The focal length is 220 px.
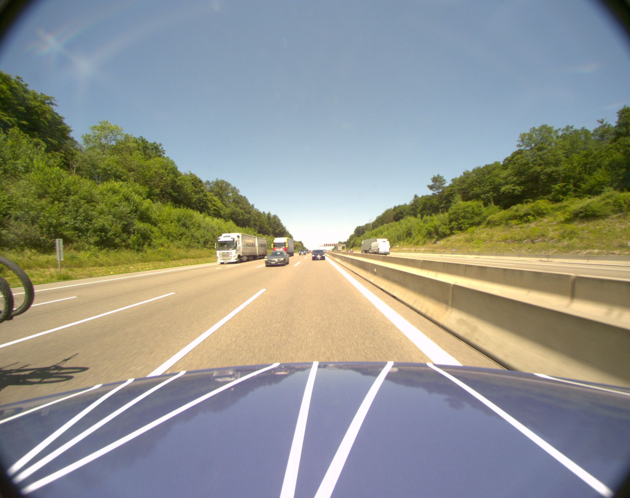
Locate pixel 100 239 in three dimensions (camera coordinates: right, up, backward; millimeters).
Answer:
(-21539, 1212, -22117)

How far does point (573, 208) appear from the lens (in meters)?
31.2

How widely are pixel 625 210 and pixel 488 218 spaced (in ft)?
78.3

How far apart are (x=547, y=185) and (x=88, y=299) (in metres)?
74.1

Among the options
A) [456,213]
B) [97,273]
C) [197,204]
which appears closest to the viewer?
[97,273]

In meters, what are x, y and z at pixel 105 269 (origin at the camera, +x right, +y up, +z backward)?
(-18.83, -1.61, -19.81)

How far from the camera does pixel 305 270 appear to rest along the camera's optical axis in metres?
16.9

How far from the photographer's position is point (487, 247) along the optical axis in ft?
131

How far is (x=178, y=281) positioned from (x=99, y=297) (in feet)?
12.8

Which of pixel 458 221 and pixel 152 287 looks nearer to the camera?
pixel 152 287

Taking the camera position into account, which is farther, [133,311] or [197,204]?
[197,204]

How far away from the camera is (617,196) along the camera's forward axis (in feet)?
89.4

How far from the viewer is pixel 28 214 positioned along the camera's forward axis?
17.5m

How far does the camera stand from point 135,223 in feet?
94.3

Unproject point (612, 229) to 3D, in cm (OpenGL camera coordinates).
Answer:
(3363, 248, -2511)

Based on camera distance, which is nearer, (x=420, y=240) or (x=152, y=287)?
(x=152, y=287)

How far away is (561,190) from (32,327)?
6951 centimetres

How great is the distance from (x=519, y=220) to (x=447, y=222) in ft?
64.5

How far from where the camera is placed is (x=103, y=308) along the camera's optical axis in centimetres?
705

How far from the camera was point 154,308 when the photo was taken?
6827 mm

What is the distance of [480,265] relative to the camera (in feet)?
61.5

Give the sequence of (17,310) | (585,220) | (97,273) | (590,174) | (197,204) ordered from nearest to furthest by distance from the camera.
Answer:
(17,310), (97,273), (585,220), (590,174), (197,204)

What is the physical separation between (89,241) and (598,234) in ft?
180
